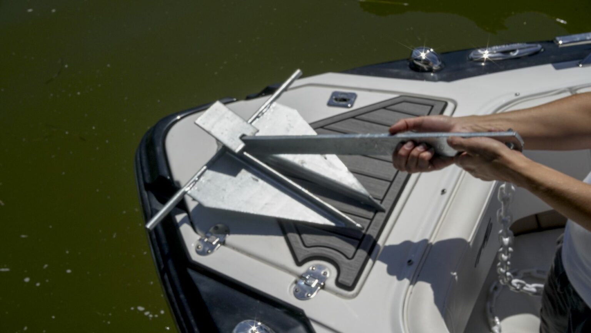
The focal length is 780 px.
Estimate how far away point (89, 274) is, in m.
2.216
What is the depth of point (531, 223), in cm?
193.2
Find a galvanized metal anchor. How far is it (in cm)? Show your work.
Location: (291, 155)
Endpoints: (146, 226), (521, 143)
Span in pixels = √((521 − 146)² + (226 − 143)²) = 384 px
Physical span ≈ 82.3 cm
Distance from the camera = focal length × physical span ÷ span in pixels = 780 × 82.3 ÷ 384 = 167.2 cm
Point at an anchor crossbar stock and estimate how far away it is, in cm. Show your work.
Location: (203, 169)
Endpoints: (146, 228), (300, 70)
Span in pixels = √((300 − 146)² + (228 − 70)²) = 221 px
Physical span ≈ 46.7 cm
Distance from the camera = focal length × physical span ÷ span in pixels = 780 × 46.7 ÷ 221 = 164.8 cm
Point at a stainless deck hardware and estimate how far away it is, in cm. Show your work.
Location: (505, 51)
Endpoints: (468, 56), (542, 47)
Span in pixels = √((542 − 468)² + (56 − 47)²) = 75 px
Physical span ≈ 18.8 cm
Distance from the camera = focal length × physical span ÷ span in pixels = 780 × 18.8 ÷ 75 = 195.5 cm
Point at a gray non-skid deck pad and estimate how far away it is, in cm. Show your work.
Location: (370, 177)
Endpoints: (327, 259), (402, 96)
Span in pixels = √((402 − 327)² + (259 − 96)²) = 179 px
Physical span ≈ 38.5 cm
Distance from the camera = focal length × physical span ÷ span in pixels = 780 × 38.5 ÷ 179 = 167.8 cm
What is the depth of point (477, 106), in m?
1.807
